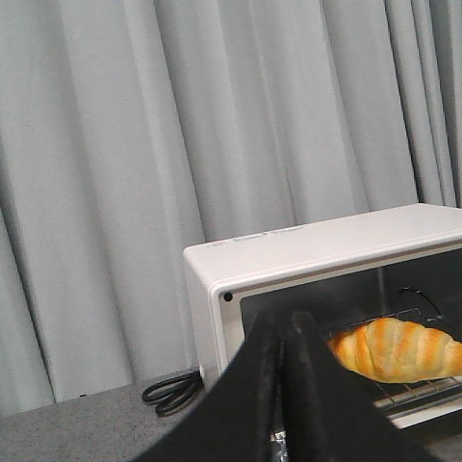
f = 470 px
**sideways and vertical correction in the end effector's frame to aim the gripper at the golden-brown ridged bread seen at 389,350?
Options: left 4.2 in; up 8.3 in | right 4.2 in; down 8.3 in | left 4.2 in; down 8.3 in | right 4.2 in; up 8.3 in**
right 4.2 in; down 8.3 in

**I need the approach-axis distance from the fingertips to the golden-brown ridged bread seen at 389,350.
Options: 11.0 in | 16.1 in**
11.0 in

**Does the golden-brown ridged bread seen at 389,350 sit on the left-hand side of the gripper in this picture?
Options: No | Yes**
No

